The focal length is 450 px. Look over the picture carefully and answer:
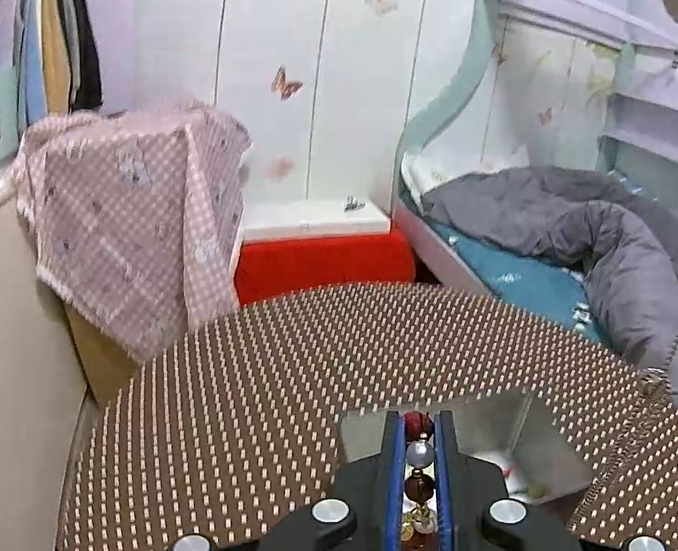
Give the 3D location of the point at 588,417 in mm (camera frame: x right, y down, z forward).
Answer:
(228, 130, 352)

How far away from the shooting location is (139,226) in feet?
3.39

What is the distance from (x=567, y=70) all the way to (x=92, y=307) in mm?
2157

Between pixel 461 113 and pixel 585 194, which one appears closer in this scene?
pixel 585 194

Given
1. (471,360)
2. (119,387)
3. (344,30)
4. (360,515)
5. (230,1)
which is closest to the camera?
(360,515)

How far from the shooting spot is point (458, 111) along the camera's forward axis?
1.80 meters

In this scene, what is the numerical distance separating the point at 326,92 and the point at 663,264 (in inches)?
53.48

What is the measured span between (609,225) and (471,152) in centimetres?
93.6

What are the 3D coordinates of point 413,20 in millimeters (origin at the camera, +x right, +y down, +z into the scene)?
(260, -1047, 1607)

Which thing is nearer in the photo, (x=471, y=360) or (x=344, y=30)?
(x=471, y=360)

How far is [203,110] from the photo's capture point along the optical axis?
1.30m

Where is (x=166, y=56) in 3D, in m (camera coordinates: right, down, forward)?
(-0.684, -0.831, 1.478)

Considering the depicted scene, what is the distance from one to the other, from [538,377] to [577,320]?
29.10 inches

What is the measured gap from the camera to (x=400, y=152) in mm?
1845

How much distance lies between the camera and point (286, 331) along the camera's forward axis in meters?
0.47

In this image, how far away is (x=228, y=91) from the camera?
63.21 inches

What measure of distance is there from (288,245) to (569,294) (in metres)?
0.94

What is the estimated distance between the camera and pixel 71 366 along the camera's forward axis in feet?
3.76

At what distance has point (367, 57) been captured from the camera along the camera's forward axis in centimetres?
165.4

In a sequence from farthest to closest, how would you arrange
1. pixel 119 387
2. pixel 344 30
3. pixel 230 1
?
1. pixel 344 30
2. pixel 230 1
3. pixel 119 387

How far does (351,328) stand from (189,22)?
152.2 cm

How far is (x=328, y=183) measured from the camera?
187.0 centimetres
